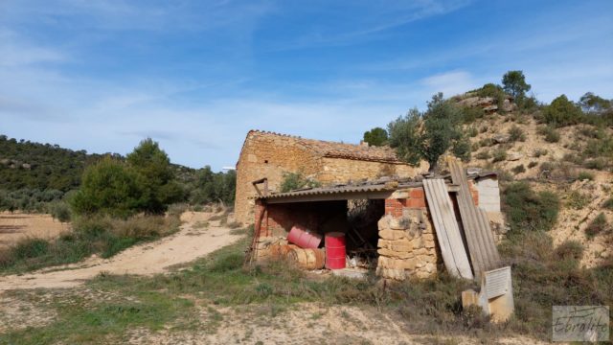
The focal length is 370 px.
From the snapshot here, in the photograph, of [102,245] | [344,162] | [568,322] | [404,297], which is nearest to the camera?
[568,322]

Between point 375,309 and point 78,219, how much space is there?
1449 cm

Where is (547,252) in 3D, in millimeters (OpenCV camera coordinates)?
(5101, 1693, 7910)

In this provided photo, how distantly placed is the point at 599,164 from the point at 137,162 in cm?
2451

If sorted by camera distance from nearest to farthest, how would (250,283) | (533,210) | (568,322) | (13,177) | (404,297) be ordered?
(568,322), (404,297), (250,283), (533,210), (13,177)

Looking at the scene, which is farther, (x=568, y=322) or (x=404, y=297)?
(x=404, y=297)

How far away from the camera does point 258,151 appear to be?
689 inches

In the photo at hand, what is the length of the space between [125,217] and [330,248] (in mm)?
12833

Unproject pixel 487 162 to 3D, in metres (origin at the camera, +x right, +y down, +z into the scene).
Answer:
(8.31, -0.46, 17.20)

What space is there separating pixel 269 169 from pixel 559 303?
1337 cm

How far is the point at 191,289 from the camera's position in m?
7.64

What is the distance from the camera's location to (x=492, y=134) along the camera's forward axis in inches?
808

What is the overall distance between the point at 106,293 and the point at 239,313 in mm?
3133

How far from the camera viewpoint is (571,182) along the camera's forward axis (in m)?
11.4

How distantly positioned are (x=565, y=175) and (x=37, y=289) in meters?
14.9

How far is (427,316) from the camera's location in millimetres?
5559

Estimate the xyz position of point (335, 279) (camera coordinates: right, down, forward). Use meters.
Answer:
(0.60, 2.19, 7.68)

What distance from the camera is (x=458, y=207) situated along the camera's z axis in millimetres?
7297

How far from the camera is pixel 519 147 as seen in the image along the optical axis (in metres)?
17.5

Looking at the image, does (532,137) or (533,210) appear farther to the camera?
(532,137)

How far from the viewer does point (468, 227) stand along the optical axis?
687 centimetres

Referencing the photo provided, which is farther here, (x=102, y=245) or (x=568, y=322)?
(x=102, y=245)

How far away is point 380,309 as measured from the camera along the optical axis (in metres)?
6.05
